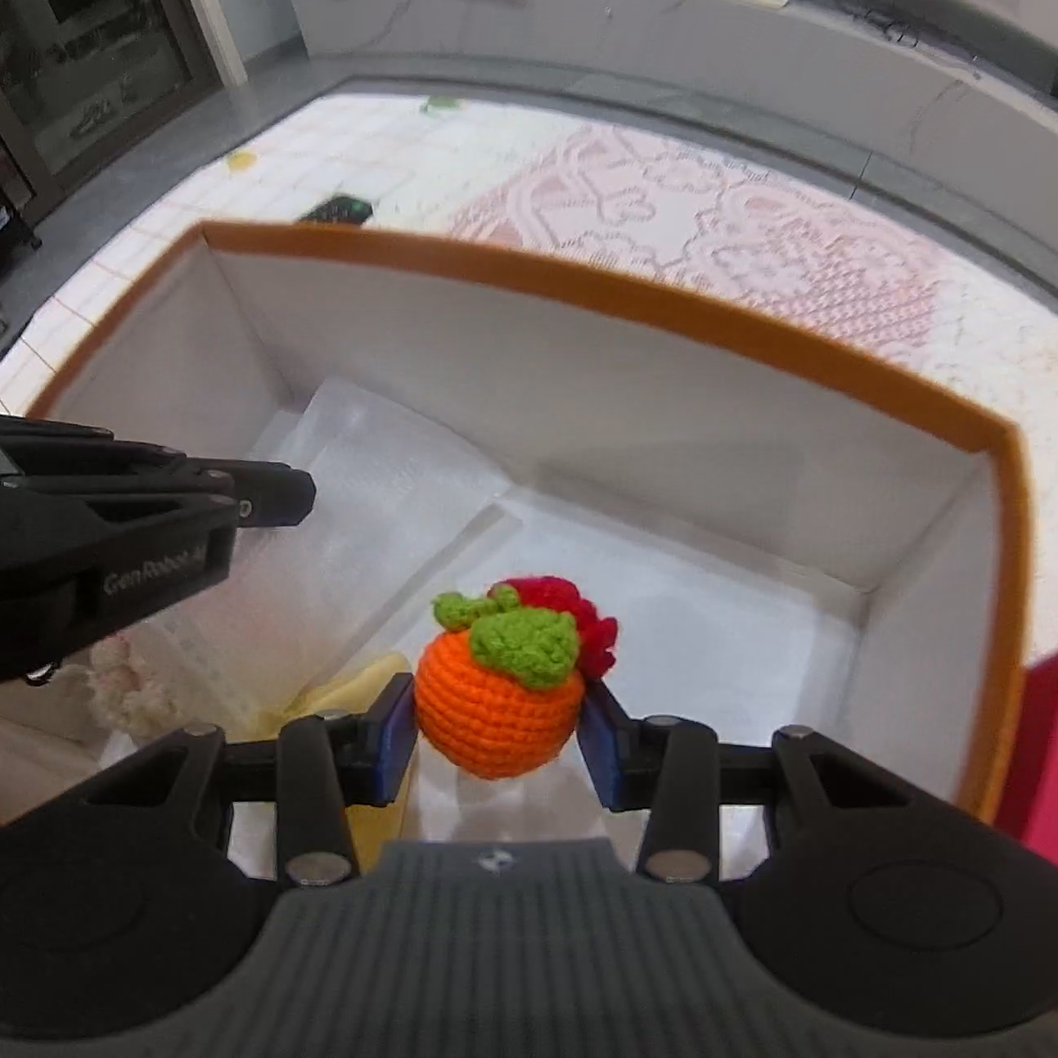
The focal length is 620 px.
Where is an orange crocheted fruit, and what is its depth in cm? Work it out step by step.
Position in the image: (493, 727)
Edge pixels: (414, 683), (568, 737)
Apparent span = sqrt((568 - 414)^2 + (737 - 683)^2) = 163 px
Actual span: about 3.3 cm
Distance from the camera = focal length * actual span / apparent span = 620 * 3.3 / 163 = 12.6 cm
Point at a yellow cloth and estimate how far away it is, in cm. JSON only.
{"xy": [348, 694], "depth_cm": 22.5}
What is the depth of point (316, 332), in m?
0.237
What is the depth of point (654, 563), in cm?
23.5
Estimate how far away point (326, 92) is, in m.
1.454
